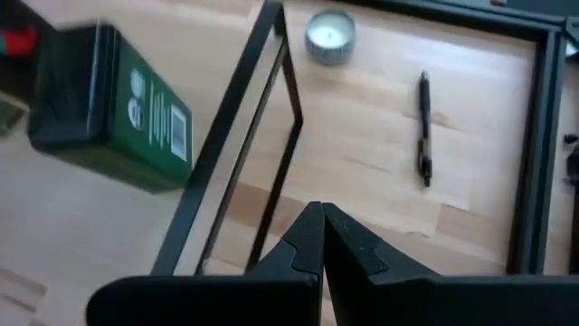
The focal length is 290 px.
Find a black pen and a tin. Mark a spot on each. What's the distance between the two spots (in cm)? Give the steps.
Black pen: at (423, 127), depth ≈ 33.7 cm
Tin: at (108, 103), depth ≈ 15.4 cm
Difference in the image plane ≈ 24.7 cm
Depth difference = 33.7 - 15.4 = 18.3 cm
Distance = √(difference in the image plane² + depth difference²) = √(24.7² + 18.3²) = 30.7 cm
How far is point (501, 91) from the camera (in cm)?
34.7
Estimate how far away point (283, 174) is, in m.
0.34
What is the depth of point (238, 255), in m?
0.32
